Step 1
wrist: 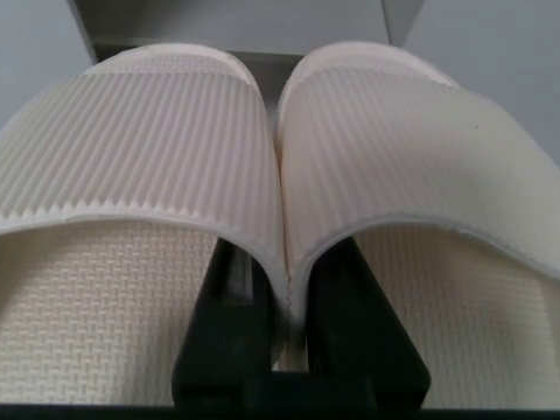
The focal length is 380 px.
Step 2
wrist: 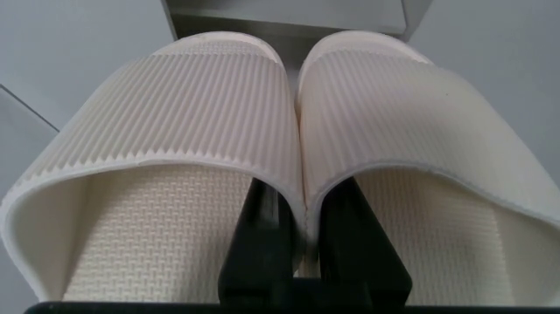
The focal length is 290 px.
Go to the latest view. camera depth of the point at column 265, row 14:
25.3 cm.
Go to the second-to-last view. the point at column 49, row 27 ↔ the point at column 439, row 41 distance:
28.3 cm.
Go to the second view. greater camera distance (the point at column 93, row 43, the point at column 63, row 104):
The point at column 63, row 104.
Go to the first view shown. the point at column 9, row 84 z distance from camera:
30.4 cm.
